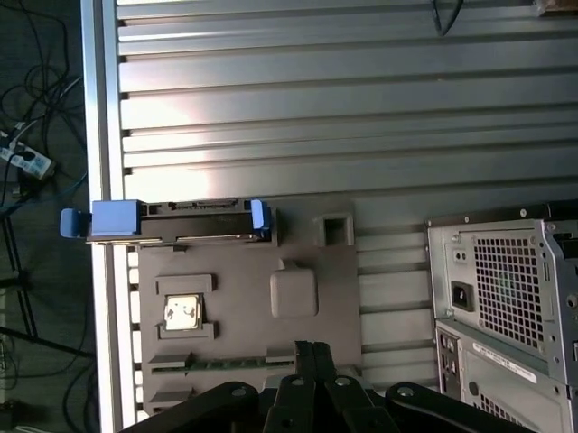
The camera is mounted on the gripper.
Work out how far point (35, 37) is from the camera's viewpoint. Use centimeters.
roughly 119.6 cm
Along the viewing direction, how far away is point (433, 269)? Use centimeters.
roughly 35.9 cm
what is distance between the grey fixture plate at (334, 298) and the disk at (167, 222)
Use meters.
roughly 0.205 m
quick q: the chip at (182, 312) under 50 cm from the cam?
yes
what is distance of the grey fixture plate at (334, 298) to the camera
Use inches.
roughly 14.2 in
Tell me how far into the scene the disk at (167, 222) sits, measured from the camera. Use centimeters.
roughly 21.1 cm
